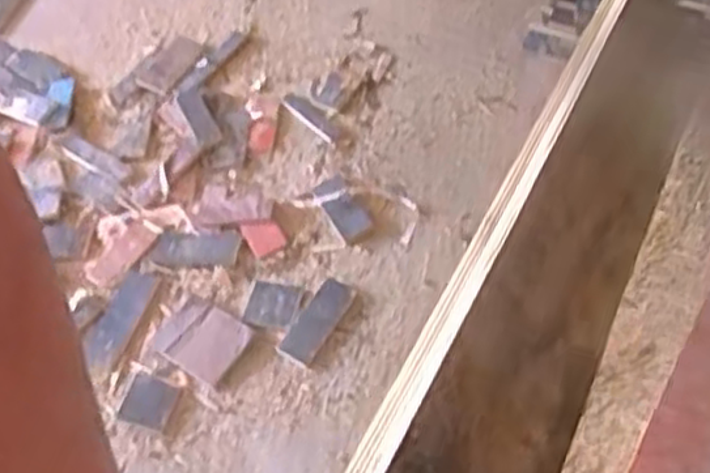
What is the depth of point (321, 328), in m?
1.457
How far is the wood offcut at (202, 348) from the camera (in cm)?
148.2
